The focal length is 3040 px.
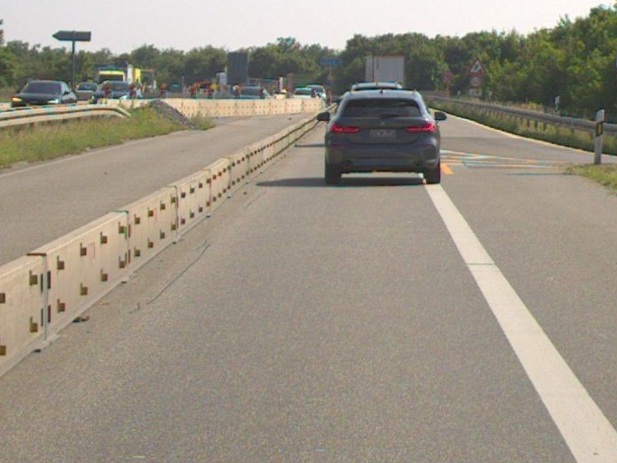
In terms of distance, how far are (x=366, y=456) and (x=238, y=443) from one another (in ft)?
2.12

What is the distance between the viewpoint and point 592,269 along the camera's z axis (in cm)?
2505

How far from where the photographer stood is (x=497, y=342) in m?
18.0

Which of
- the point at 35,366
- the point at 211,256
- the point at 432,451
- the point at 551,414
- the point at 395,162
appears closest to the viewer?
the point at 432,451

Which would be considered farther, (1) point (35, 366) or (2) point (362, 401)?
(1) point (35, 366)

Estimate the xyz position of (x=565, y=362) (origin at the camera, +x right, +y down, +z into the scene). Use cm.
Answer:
(141, 71, 1662)

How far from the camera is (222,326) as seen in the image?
19.0m

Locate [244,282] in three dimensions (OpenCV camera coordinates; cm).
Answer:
(-48, 38, 2305)

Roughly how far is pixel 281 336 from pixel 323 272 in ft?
20.0

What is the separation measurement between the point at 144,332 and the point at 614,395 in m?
4.29

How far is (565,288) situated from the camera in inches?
891

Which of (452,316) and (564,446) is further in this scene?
(452,316)

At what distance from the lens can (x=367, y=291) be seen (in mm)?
22152

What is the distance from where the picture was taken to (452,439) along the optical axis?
13.0 m

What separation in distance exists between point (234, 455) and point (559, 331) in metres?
6.52

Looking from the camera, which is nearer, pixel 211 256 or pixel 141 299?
pixel 141 299

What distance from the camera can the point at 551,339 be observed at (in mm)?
18213

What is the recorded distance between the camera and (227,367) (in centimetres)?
1636

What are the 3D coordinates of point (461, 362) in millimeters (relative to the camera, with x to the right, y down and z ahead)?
(835, 709, 16610)

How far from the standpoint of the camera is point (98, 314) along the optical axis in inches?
760

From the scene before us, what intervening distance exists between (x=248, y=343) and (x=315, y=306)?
2900mm

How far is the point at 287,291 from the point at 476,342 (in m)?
4.21

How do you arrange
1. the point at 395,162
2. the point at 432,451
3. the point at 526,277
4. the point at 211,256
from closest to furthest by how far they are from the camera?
the point at 432,451 < the point at 526,277 < the point at 211,256 < the point at 395,162
